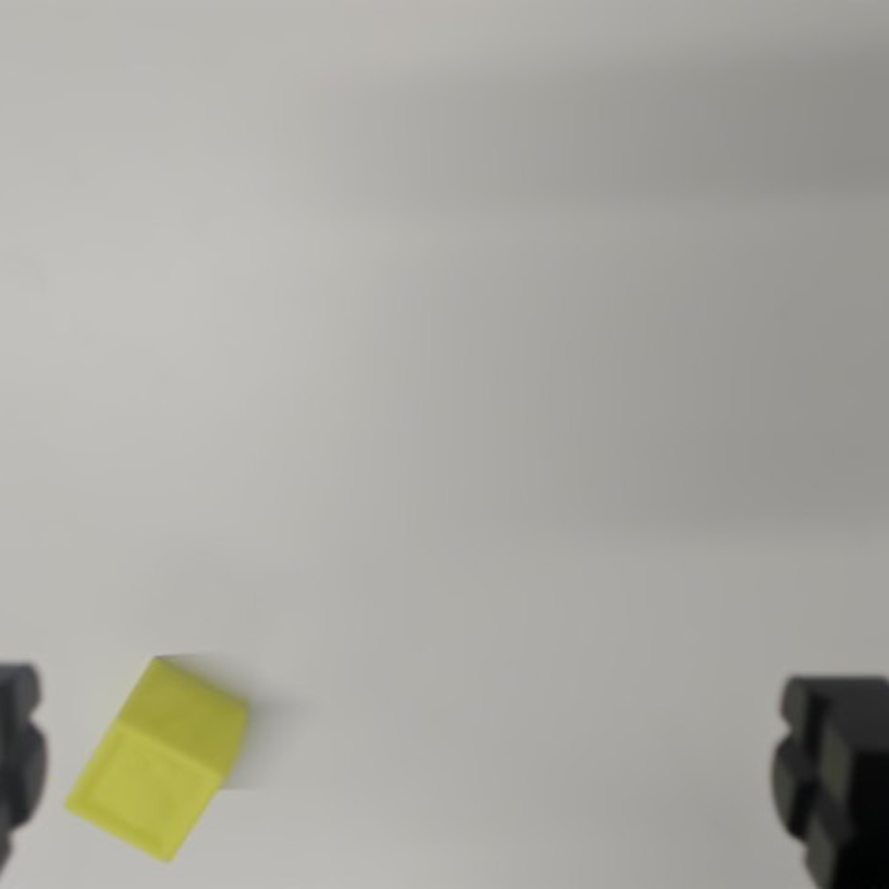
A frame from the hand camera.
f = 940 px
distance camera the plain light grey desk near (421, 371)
It's 16.4 inches away.
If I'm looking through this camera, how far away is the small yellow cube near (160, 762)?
16.2 inches, roughly.
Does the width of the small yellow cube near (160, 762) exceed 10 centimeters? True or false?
false
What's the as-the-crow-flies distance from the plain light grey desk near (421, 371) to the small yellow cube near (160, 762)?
Close to 8.1 inches.
